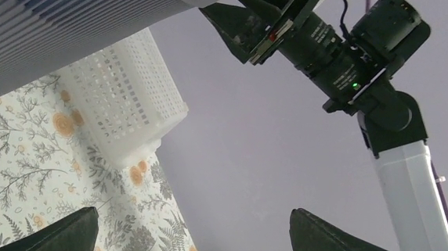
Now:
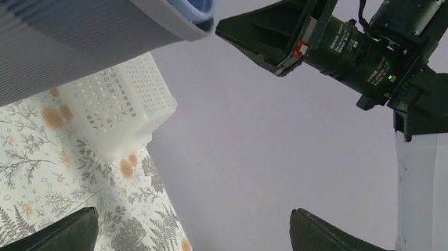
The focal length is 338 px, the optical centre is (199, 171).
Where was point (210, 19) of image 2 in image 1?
moved
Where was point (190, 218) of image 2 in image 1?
[198, 225]
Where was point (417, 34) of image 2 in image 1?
moved
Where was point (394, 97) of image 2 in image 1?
moved
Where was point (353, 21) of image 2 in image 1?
moved
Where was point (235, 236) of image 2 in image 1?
[243, 244]
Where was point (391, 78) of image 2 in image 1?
moved
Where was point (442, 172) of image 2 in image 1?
moved
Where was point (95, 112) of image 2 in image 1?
[106, 119]
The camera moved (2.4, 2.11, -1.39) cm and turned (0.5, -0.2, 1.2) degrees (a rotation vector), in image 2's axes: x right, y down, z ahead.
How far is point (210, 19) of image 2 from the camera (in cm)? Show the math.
Same point in image 1: it moved, so can't triangulate
Estimated depth ≈ 32.6 cm
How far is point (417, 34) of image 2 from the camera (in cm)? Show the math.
Same point in image 1: it moved, so can't triangulate
Estimated depth ≈ 35.4 cm
